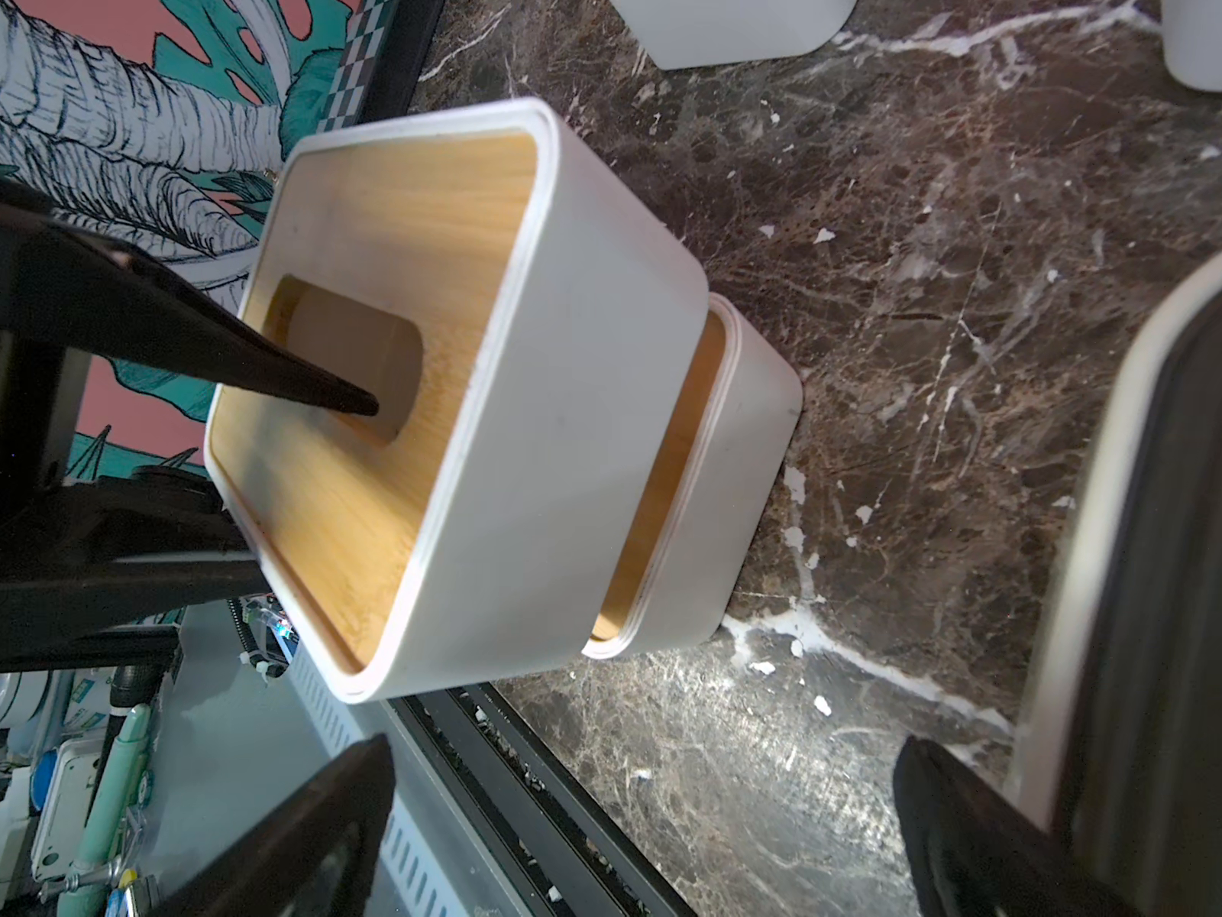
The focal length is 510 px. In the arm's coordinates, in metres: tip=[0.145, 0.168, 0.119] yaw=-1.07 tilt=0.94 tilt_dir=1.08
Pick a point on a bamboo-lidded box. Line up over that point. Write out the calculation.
Bamboo-lidded box: pixel (470, 272)
Going straight down, the gripper lands at: (833, 701)
Error right in the image ≈ -0.022 m
Error up in the image ≈ 0.089 m
Image right, in the arm's axes = (cos(yaw), sin(yaw)) = (cos(-1.07), sin(-1.07)) = (0.480, -0.877)
Image up, in the arm's axes = (-sin(yaw), cos(yaw)) = (0.877, 0.480)
Move = error right × image right + error up × image up = -0.022 × (0.480, -0.877) + 0.089 × (0.877, 0.480) = (0.067, 0.062) m
Goal = tip + move = (0.145, 0.168) + (0.067, 0.062) = (0.212, 0.230) m
Length of the move = √(0.067² + 0.062²) = 0.091 m
Lined up before the move (within 0.02 m)? 0.091 ≥ 0.02, so no
